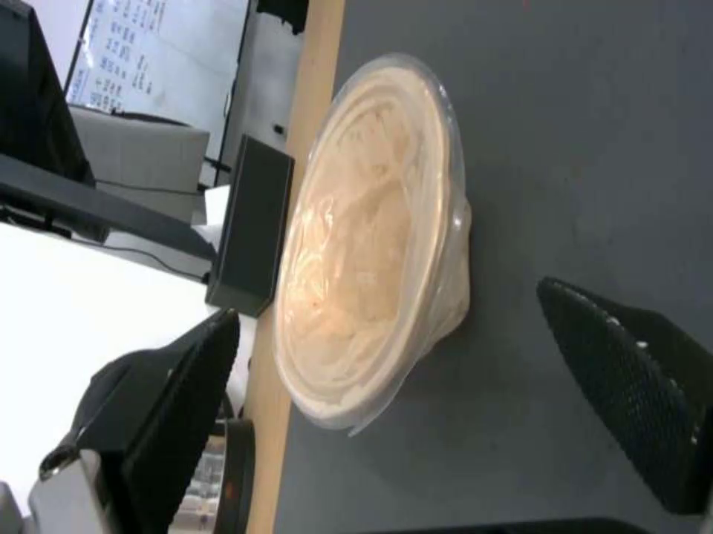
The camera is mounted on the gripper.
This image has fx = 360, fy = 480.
<question>Can you tell how far point <369, 223> is from the camera in millimeters?</question>
<answer>230 mm.</answer>
<question>Now find how far the bowl at <371, 237> is from point <369, 223>. Answer in millimeters.</question>
<answer>8 mm.</answer>
<question>Identify the one closer to the camera: point <397, 504> or point <77, 88>.</question>
<answer>Point <397, 504>.</answer>
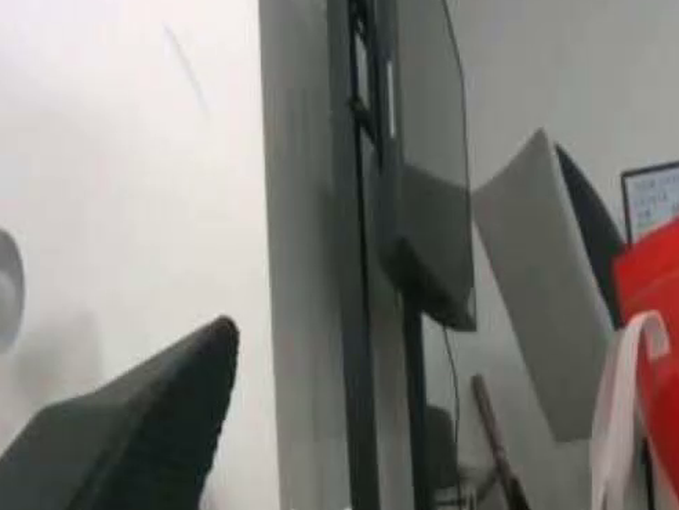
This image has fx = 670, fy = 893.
<question>Can you tell how far point <511, 208> is from the camera in millimeters?</question>
<answer>1916 mm.</answer>
<question>Now find how far point <511, 208> is from point <148, 69>. Answer in millimeters.</question>
<answer>1118 mm.</answer>
<question>Identify the one closer to the camera: point <227, 180> or point <642, 177>.</question>
<answer>Point <227, 180>.</answer>
